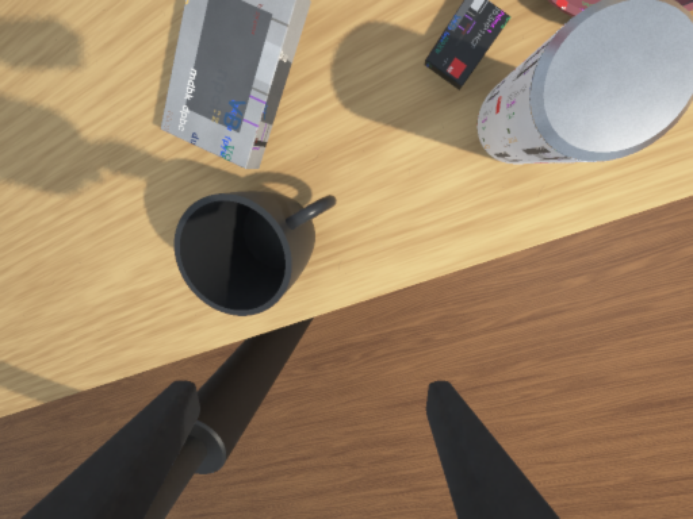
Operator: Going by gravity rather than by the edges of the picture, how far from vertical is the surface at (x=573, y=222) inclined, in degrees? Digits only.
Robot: 90
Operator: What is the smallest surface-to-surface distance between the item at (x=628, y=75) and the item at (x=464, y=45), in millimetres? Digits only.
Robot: 20
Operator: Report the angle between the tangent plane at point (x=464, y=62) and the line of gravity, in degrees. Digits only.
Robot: 90
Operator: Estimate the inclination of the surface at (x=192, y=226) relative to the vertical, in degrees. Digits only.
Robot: 1
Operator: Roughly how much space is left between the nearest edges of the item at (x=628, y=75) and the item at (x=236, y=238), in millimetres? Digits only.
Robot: 120
